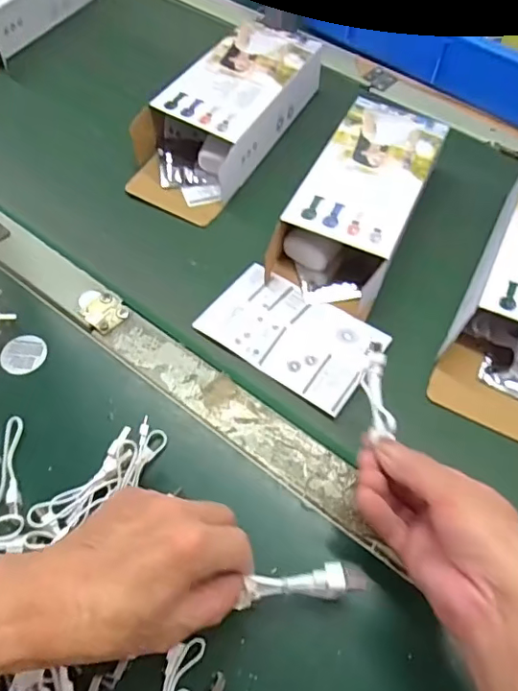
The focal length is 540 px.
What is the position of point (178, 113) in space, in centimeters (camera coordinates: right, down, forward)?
(-7.6, -22.1, 51.2)

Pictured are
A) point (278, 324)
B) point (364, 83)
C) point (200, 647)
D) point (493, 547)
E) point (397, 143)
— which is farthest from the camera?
point (364, 83)

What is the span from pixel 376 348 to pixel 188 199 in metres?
0.268

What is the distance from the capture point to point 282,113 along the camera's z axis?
1.818ft

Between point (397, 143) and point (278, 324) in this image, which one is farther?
point (397, 143)

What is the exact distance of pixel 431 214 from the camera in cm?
53.6

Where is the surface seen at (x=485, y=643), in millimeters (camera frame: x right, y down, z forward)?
(103, 136, 245)

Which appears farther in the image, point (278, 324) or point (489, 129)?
point (489, 129)

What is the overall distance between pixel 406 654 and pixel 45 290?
37.3cm

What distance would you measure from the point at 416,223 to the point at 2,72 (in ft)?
1.655

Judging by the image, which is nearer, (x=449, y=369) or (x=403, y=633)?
(x=403, y=633)

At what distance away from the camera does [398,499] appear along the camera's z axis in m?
0.325

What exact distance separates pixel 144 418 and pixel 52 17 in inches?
21.81

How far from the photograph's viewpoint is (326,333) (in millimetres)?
438

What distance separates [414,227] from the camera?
1.739 feet

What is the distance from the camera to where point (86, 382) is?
0.404 meters

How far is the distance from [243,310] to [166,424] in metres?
0.122

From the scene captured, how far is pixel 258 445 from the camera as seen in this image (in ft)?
1.289

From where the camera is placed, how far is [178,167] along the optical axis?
537 millimetres

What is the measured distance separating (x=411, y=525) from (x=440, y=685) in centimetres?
8.9

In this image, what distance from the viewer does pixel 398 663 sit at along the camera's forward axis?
315 mm

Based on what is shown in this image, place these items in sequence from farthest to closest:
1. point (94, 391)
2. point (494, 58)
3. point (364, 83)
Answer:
point (364, 83) > point (494, 58) > point (94, 391)

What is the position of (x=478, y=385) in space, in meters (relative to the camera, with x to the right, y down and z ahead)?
(0.174, 0.032, 0.425)
